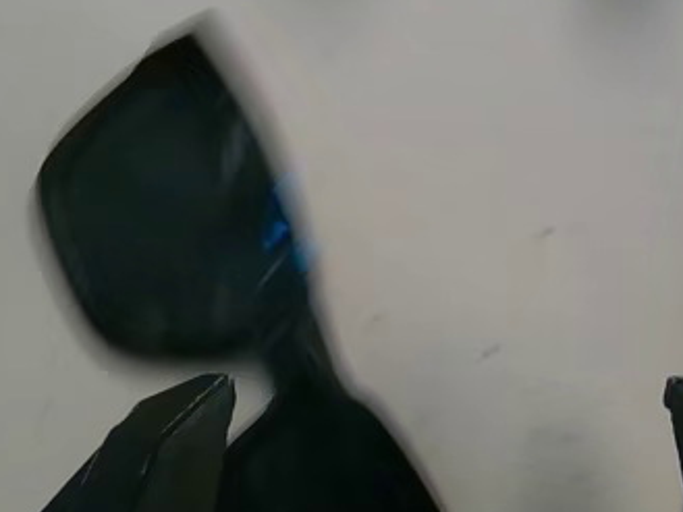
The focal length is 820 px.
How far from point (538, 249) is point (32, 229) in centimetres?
11.9

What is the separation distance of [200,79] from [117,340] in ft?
0.201

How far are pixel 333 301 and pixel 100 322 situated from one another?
52mm

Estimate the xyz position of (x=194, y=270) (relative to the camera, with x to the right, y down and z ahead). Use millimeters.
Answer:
(-32, 3, 181)

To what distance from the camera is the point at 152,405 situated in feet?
0.359

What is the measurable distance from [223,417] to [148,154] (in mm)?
83

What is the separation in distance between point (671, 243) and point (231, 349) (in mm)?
120

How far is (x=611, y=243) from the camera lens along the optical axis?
0.211 metres

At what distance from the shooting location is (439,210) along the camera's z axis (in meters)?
0.201

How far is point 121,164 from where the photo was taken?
18.1cm

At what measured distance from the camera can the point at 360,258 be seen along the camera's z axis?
0.636 feet

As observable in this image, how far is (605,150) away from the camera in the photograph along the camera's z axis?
0.706 feet

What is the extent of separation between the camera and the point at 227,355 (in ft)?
0.586

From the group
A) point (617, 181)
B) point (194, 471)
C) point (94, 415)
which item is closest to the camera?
point (194, 471)

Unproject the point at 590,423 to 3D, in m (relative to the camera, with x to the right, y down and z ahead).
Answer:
(0.063, 0.042, 0.202)

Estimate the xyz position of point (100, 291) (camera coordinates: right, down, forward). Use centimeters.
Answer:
(-5.1, 0.8, 17.7)

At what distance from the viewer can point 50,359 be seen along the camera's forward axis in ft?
0.569

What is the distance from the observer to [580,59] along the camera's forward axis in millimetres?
218

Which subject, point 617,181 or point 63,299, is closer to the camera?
point 63,299

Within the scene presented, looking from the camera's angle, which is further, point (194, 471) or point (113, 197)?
point (113, 197)

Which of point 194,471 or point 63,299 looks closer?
point 194,471

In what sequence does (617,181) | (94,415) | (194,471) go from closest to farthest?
(194,471), (94,415), (617,181)

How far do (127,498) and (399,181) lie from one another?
0.416 feet
